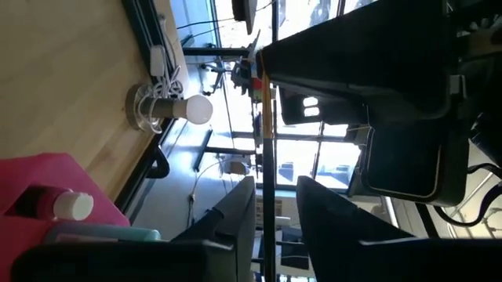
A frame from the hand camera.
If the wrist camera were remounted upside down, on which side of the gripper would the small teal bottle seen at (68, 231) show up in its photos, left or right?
right
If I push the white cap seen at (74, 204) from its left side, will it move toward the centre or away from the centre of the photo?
toward the centre
